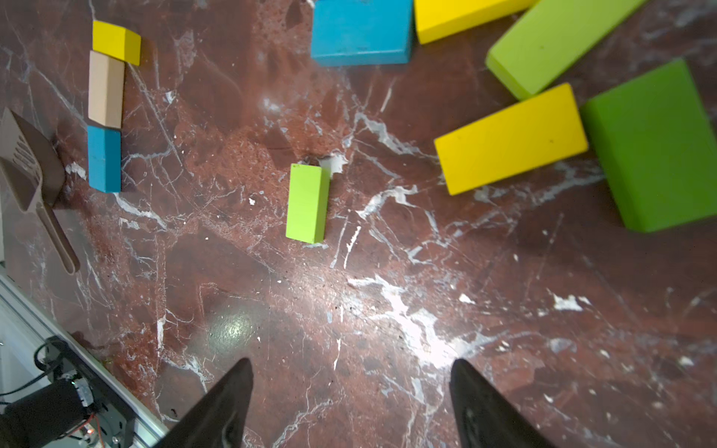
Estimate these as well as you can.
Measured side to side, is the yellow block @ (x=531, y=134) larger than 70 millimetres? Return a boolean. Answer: false
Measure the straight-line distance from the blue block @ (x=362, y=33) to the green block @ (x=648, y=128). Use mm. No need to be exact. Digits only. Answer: 140
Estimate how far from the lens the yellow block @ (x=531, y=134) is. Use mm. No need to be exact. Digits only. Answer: 121
